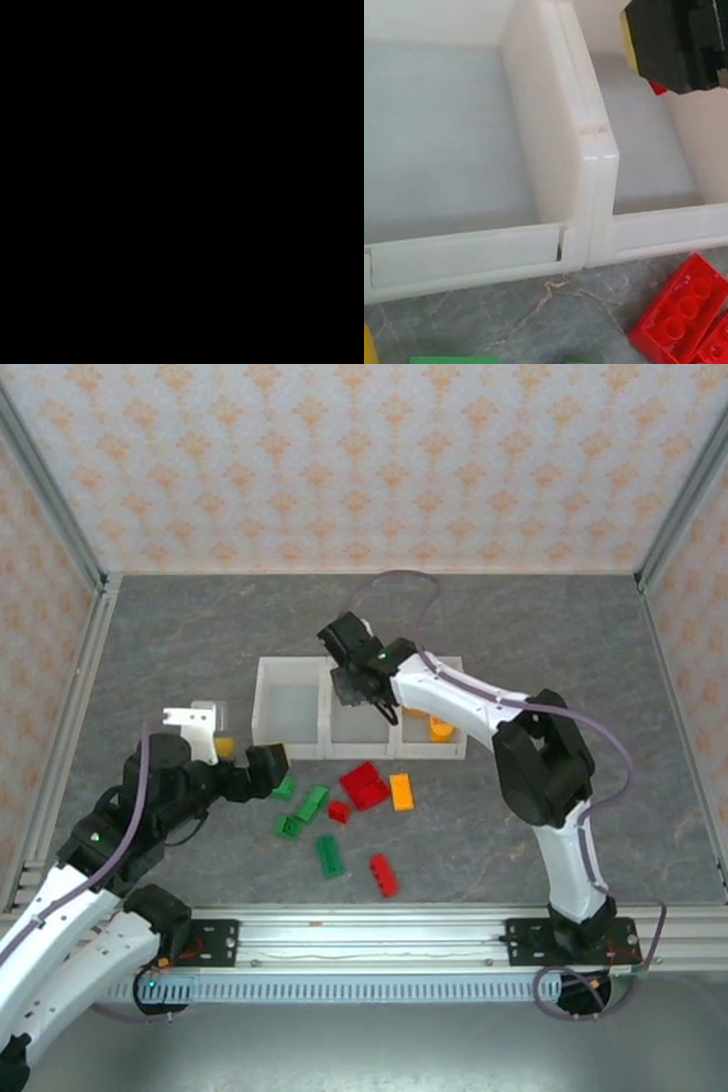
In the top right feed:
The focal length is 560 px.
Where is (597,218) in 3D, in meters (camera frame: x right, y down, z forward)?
(0.028, 0.019, 0.294)

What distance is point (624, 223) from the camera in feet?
1.001

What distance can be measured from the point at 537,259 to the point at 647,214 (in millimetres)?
66

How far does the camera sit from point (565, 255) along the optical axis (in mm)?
297

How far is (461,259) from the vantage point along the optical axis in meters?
0.278

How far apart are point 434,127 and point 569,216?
0.353 ft

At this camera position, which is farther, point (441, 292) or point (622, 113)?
point (622, 113)

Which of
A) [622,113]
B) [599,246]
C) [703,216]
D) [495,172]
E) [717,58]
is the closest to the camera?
[717,58]

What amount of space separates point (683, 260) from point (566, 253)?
99mm

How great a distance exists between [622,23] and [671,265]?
0.158 metres

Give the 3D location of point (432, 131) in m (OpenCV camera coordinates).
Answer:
(-0.066, -0.031, 0.348)

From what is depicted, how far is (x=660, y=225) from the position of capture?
1.034 feet

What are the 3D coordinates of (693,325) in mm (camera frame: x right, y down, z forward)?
(85, 83, 319)

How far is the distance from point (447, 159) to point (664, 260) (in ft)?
0.484

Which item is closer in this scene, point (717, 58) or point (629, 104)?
point (717, 58)

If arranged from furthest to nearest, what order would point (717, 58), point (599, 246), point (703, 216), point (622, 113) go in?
1. point (622, 113)
2. point (703, 216)
3. point (599, 246)
4. point (717, 58)

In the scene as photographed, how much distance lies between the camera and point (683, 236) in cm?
32.3

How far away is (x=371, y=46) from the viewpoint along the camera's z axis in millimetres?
361

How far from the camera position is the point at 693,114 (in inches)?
15.27

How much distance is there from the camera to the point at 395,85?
0.355 m

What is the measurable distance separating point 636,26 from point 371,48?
0.570 feet

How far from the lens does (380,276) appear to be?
10.44 inches
